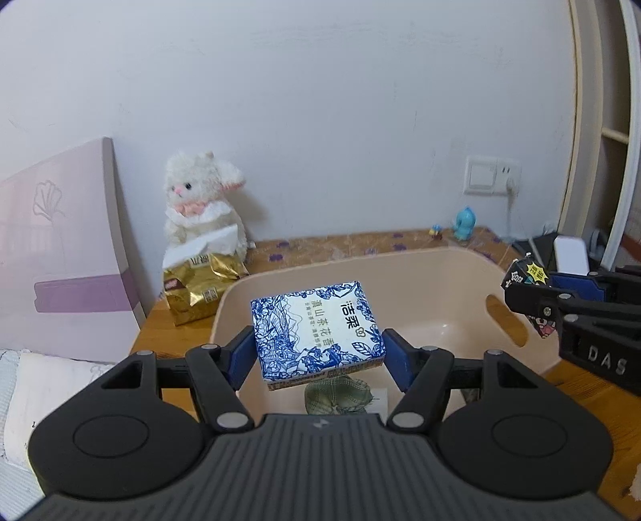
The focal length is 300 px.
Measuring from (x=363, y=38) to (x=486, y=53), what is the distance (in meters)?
0.282

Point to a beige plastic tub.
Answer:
[453, 263]

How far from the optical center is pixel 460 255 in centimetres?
32.7

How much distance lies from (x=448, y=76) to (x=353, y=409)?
61.4 cm

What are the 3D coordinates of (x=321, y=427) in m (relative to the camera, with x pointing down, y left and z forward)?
(0.036, 0.000, 0.058)

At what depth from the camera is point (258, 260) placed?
0.557 m

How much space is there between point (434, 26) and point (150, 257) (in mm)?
802

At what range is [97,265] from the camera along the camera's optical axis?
0.513 meters

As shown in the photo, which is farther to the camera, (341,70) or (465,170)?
(465,170)

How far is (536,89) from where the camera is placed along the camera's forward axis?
19.56 inches

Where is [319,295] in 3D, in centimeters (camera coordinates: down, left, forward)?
(1.6, 0.1, 14.6)

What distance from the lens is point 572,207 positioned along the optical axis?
640 mm

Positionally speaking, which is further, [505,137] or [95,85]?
[505,137]

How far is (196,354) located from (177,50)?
1.938ft

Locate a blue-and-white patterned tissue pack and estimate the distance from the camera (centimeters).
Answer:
(317,331), 13.5 centimeters

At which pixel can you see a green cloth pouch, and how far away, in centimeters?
(339, 397), 22.8 centimeters

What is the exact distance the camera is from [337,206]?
61.2 cm

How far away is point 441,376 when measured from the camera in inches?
3.12

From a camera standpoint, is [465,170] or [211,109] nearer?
[211,109]

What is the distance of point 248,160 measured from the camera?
54.7 cm
